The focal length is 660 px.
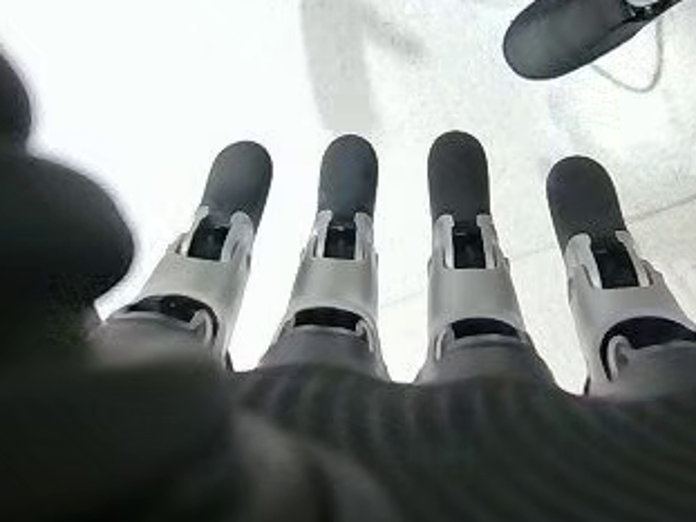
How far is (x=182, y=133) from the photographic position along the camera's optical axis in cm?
67.1

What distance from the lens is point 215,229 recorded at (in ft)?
0.384

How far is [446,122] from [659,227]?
198mm

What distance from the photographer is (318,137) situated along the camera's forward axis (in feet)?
2.064

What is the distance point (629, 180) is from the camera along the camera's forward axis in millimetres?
554

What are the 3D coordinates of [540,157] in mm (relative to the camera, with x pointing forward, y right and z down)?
(572, 167, -90)

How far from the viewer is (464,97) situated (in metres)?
0.578

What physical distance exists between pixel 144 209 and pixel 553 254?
41.9 centimetres

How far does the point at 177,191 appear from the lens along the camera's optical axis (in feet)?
2.273

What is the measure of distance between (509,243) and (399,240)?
0.101 m

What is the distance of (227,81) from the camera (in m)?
0.639

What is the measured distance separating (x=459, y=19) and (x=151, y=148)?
342mm

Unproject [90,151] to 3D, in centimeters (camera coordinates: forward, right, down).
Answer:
(71.0, -27.7, -11.8)

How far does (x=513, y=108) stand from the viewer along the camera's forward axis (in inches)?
22.37

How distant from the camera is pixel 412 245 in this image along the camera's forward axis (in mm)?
634

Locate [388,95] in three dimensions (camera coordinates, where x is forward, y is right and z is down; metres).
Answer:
(0.598, 0.037, -0.152)
